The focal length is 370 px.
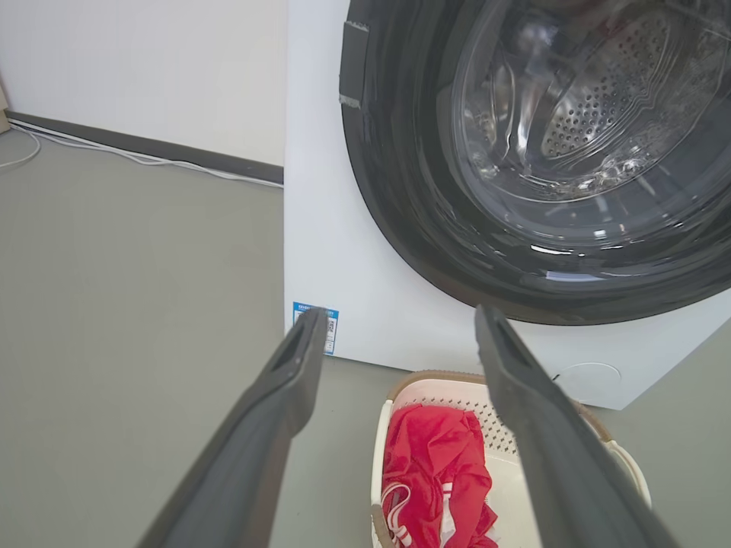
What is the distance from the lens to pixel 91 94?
0.869 meters

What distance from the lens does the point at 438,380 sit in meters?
0.490

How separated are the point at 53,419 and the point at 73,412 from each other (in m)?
0.023

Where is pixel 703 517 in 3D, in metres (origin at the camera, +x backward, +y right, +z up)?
(-0.514, 0.526, -0.385)

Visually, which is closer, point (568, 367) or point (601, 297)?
point (601, 297)

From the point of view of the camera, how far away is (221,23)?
719 mm

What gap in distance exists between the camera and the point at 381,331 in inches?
22.48

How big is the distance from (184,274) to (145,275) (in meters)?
0.069

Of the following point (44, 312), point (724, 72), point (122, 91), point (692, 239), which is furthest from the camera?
point (122, 91)

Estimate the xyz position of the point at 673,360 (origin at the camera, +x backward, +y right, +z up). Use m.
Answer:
(-0.506, 0.459, -0.131)

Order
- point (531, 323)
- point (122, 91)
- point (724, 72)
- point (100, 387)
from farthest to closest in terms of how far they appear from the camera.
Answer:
1. point (122, 91)
2. point (100, 387)
3. point (531, 323)
4. point (724, 72)

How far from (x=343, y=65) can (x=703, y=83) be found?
0.356 meters

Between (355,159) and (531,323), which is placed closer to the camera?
(355,159)

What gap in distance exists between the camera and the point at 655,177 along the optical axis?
0.382 m

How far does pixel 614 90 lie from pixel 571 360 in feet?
1.251

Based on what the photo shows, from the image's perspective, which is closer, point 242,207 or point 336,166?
point 336,166

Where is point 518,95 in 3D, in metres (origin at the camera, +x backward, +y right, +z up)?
(-0.367, 0.158, 0.187)

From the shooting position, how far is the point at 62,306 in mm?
679

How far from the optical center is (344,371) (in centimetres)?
64.5

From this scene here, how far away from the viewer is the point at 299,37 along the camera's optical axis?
32.5 centimetres

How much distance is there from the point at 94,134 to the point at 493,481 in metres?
1.174

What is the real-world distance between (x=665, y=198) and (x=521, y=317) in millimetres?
214

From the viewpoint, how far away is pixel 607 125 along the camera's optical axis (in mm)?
372
